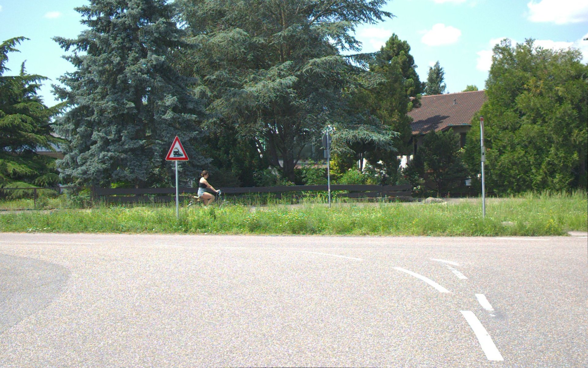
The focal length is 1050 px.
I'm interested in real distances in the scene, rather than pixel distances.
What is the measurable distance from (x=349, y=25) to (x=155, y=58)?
11699 millimetres

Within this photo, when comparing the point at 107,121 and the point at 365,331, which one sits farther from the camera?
the point at 107,121

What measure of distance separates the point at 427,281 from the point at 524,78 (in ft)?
156

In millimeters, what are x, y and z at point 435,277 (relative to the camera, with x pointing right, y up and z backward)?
(1916, -1290, -14002)

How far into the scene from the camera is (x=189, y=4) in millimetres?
50192

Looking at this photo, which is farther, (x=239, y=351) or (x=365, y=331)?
(x=365, y=331)

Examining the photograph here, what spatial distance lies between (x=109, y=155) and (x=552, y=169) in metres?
24.2

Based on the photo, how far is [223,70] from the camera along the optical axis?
187ft

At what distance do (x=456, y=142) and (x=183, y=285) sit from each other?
51183mm

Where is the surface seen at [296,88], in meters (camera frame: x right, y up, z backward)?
(0.23, 4.81, -55.31)

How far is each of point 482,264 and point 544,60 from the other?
45066mm

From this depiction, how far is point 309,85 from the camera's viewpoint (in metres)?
58.6

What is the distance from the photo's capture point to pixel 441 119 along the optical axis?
68884mm

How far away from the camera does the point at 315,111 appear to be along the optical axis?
56258 millimetres

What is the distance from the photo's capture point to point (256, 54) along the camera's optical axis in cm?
5609

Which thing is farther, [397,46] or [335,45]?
[397,46]

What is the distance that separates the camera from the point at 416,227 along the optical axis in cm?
2838

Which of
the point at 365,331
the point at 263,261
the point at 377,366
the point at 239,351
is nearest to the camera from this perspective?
the point at 377,366

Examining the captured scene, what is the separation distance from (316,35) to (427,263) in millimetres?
40108

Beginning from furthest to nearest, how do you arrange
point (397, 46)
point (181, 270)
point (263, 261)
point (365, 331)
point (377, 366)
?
point (397, 46) → point (263, 261) → point (181, 270) → point (365, 331) → point (377, 366)

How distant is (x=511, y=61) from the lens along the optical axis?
60.5 m

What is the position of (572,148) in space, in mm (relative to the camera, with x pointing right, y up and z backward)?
(15116, 1679, -56504)

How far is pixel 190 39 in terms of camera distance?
5722cm
